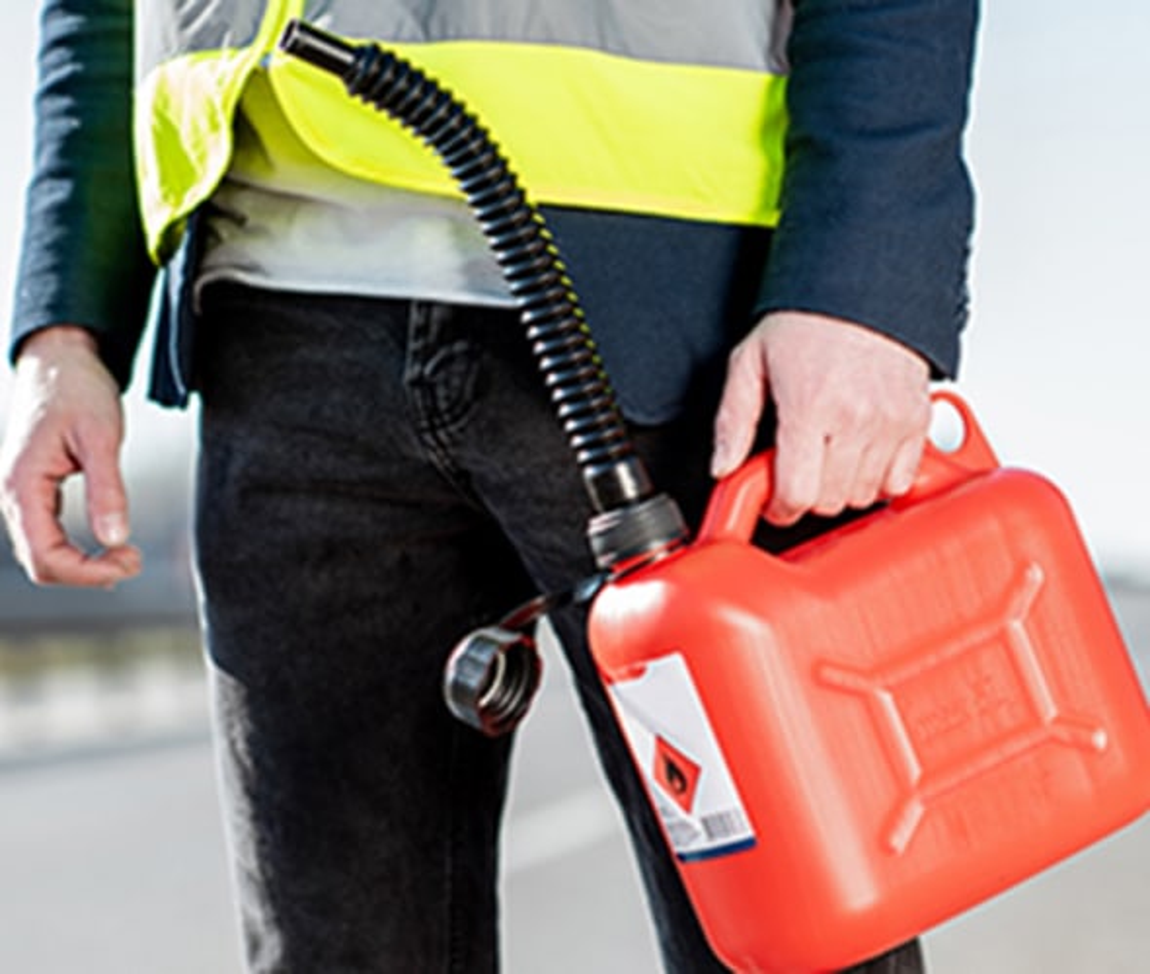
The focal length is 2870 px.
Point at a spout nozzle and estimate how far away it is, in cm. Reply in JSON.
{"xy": [318, 47], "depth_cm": 138.6}
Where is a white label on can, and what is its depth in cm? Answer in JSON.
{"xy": [681, 760], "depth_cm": 134.5}
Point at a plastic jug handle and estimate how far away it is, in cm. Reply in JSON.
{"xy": [928, 480], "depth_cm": 141.5}
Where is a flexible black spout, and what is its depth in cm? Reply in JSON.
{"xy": [527, 287], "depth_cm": 138.4}
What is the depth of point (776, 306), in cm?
137.7
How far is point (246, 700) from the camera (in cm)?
156.0
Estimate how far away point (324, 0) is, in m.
1.449
